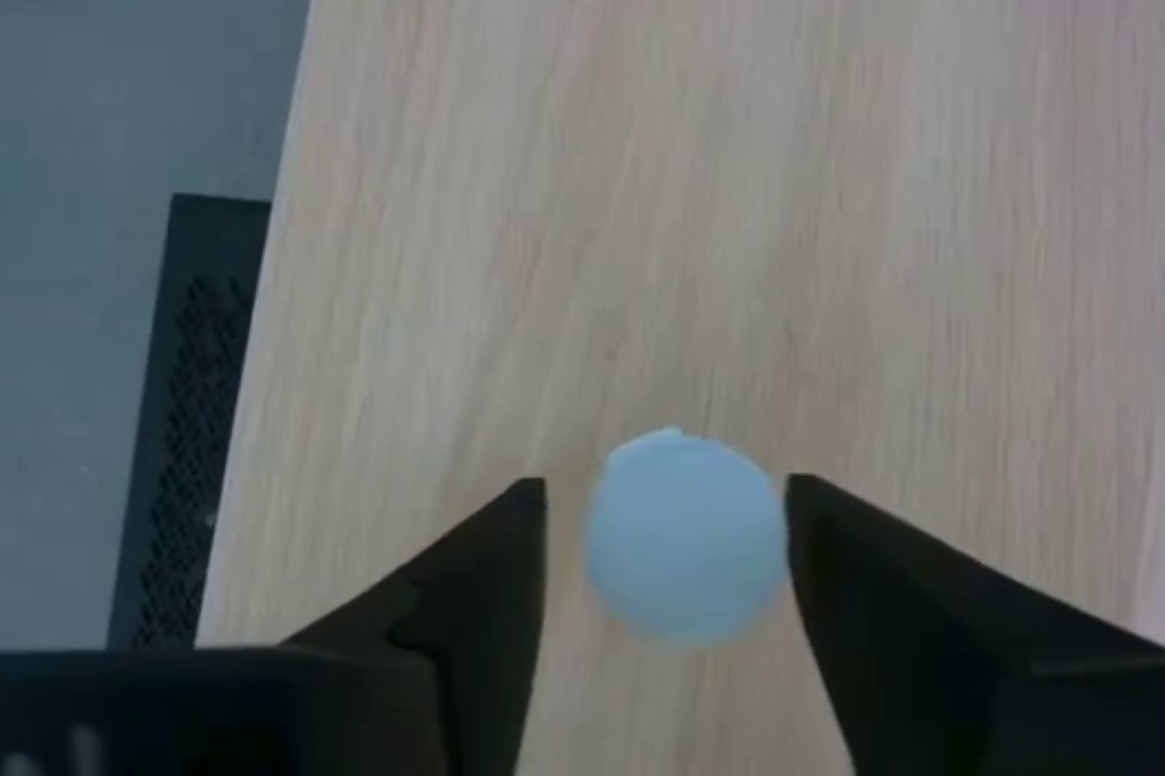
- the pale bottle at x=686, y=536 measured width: 2.6 cm.
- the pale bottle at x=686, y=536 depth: 8.9 cm.
